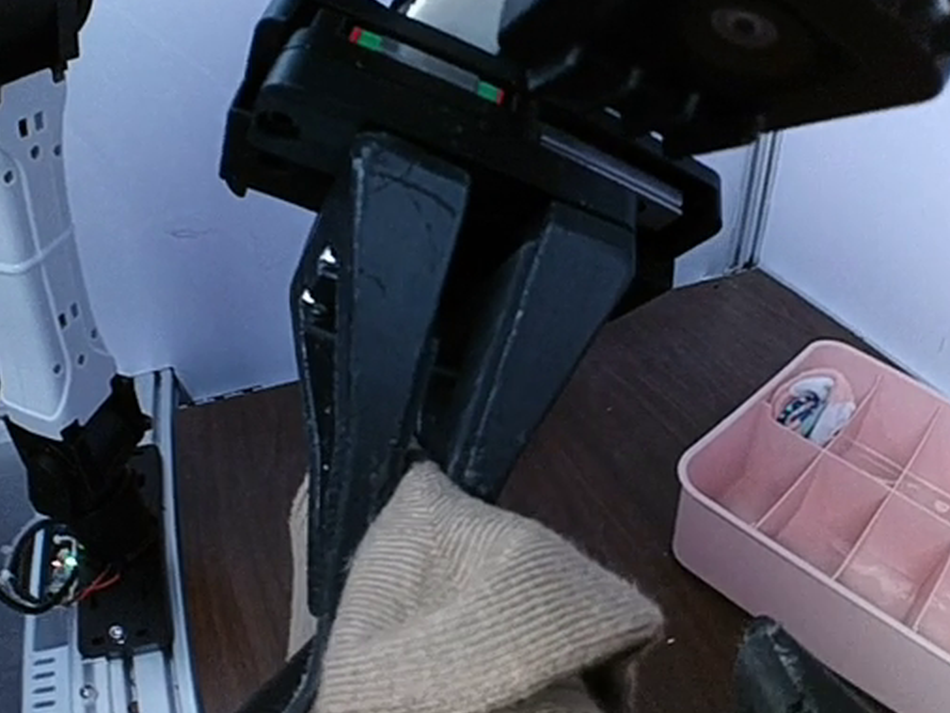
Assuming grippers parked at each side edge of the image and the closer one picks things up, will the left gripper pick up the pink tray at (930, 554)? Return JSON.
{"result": "no"}
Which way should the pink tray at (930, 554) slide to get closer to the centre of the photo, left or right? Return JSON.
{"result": "left"}
